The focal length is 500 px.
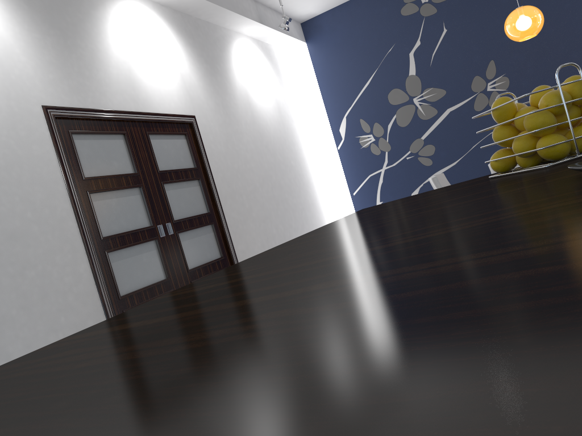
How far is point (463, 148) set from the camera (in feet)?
22.3

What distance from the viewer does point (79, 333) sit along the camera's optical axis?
1.69 ft

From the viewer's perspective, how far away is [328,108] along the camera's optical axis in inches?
296

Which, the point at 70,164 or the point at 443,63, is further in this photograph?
the point at 443,63

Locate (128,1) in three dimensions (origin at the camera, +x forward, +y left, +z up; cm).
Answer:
(454, 147, 195)

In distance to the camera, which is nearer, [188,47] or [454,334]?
[454,334]

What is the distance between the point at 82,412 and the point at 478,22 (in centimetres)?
723

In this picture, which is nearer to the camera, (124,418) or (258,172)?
(124,418)

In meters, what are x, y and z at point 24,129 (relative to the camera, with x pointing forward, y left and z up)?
(3.27, 1.73, 0.58)

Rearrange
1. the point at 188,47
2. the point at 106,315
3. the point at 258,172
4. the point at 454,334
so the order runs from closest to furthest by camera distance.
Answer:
the point at 454,334 < the point at 106,315 < the point at 188,47 < the point at 258,172

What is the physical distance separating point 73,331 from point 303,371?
3397 millimetres

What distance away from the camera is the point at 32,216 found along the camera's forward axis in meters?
3.17

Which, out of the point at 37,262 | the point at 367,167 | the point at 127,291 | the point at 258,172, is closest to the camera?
the point at 37,262

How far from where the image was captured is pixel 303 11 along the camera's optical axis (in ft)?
23.2

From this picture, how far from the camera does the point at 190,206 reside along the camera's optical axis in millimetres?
4658

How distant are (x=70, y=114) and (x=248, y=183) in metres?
2.31

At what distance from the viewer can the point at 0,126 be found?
3.13 m

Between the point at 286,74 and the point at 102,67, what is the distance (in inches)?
146

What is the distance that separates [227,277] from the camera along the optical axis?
65 centimetres

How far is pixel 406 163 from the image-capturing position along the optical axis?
714 cm

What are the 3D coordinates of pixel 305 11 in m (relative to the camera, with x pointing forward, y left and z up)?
(7.09, -0.20, 2.91)

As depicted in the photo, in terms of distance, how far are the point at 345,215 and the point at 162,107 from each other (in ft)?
13.3

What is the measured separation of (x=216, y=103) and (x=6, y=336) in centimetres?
332
